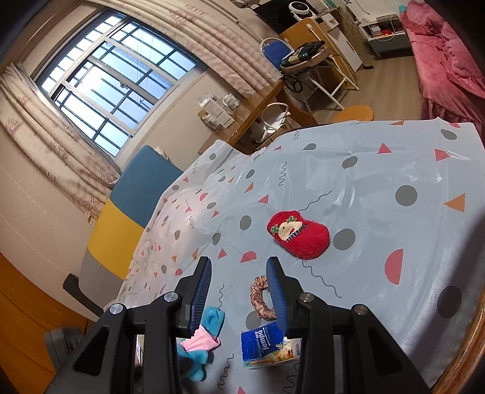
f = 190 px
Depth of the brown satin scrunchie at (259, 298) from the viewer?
About 244 mm
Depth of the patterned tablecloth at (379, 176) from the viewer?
About 205 mm
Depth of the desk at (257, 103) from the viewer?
About 829 mm
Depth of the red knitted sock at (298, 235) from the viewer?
About 240 mm
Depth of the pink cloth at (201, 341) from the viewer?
About 247 mm
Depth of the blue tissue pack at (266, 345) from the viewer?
About 171 mm
